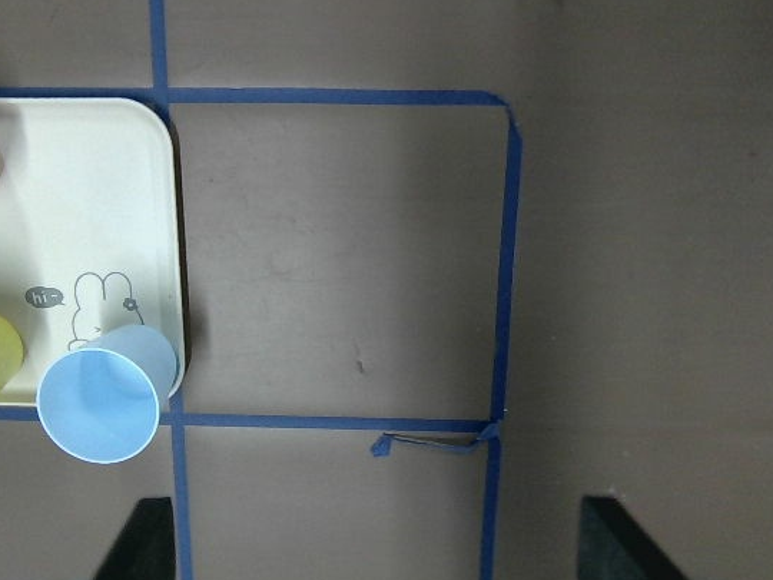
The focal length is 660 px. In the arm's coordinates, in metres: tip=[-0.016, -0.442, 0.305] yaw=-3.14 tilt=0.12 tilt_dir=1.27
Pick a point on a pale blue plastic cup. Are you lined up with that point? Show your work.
Pale blue plastic cup: pixel (103, 393)
Going straight down, the gripper lands at: (365, 253)
Gap right in the picture ≈ -0.180 m
Gap up in the picture ≈ -0.090 m
Picture right, in the arm's axes = (cos(yaw), sin(yaw)) = (cos(-3.14), sin(-3.14)) = (-1.000, -0.002)
Picture up, in the arm's axes = (-sin(yaw), cos(yaw)) = (0.002, -1.000)
Move = gap right · picture right + gap up · picture up = -0.180 · (-1.000, -0.002) + (-0.090) · (0.002, -1.000) = (0.180, 0.090) m
New position = tip + move = (-0.016, -0.442) + (0.180, 0.090) = (0.164, -0.352) m
Length of the move = √(0.180² + 0.090²) = 0.201 m
Lined up (within 0.02 m)? 0.201 ≥ 0.02, so no
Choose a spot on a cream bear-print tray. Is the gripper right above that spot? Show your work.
Cream bear-print tray: pixel (67, 249)
Going straight down, the gripper lands at: (365, 253)
Gap right in the picture ≈ -0.210 m
Gap up in the picture ≈ 0.003 m
Picture right, in the arm's axes = (cos(yaw), sin(yaw)) = (cos(-3.14), sin(-3.14)) = (-1.000, -0.002)
Picture up, in the arm's axes = (-sin(yaw), cos(yaw)) = (0.002, -1.000)
Move = gap right · picture right + gap up · picture up = -0.210 · (-1.000, -0.002) + 0.003 · (0.002, -1.000) = (0.210, -0.003) m
New position = tip + move = (-0.016, -0.442) + (0.210, -0.003) = (0.194, -0.445) m
Length of the move = √(0.210² + (-0.003)²) = 0.210 m
Lined up (within 0.02 m)? 0.210 ≥ 0.02, so no
